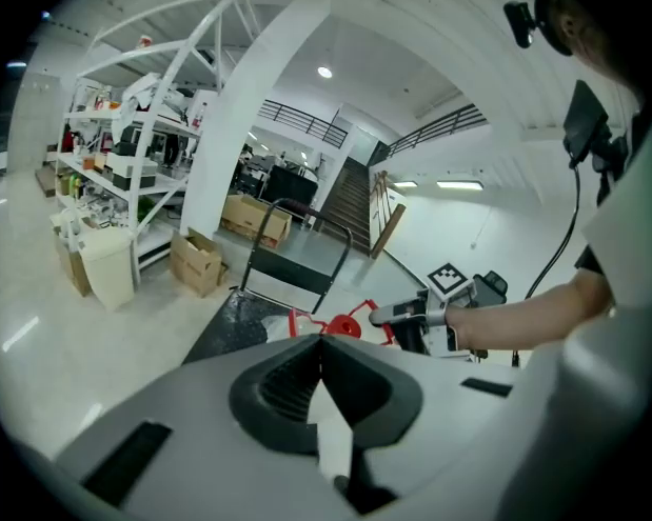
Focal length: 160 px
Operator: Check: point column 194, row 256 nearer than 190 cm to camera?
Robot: yes
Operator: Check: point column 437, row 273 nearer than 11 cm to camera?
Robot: no
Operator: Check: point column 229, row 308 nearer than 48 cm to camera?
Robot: no
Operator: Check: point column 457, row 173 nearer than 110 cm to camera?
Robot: no
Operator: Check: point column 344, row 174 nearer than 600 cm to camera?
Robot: yes
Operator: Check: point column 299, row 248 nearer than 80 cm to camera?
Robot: no
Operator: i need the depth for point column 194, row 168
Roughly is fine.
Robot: Maybe 80 cm.
